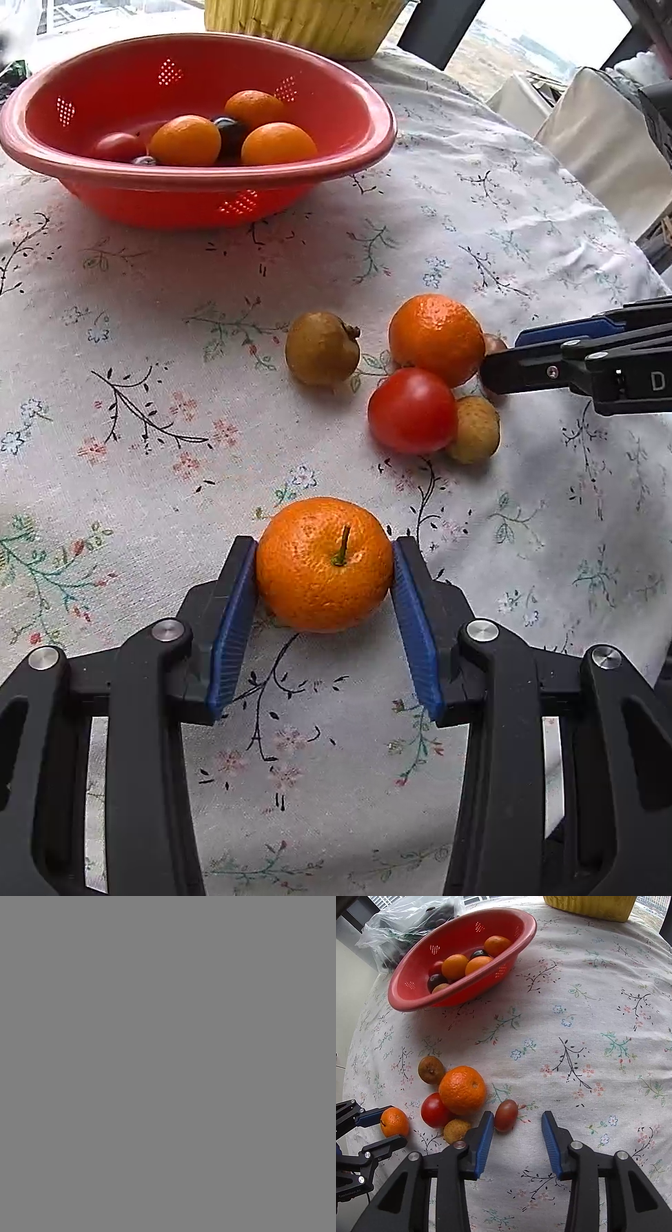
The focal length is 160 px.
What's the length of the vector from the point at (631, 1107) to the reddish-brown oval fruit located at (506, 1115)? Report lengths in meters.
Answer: 0.109 meters
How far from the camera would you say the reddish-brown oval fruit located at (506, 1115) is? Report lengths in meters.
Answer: 0.115 meters
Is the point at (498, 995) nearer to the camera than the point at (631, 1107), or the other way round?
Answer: the point at (631, 1107)
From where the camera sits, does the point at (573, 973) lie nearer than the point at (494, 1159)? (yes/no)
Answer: no
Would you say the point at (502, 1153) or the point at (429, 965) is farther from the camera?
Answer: the point at (429, 965)
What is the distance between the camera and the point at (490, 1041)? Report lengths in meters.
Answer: 0.150 meters
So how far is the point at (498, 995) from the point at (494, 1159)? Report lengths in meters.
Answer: 0.164 meters
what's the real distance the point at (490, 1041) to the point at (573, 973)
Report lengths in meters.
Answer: 0.123 meters
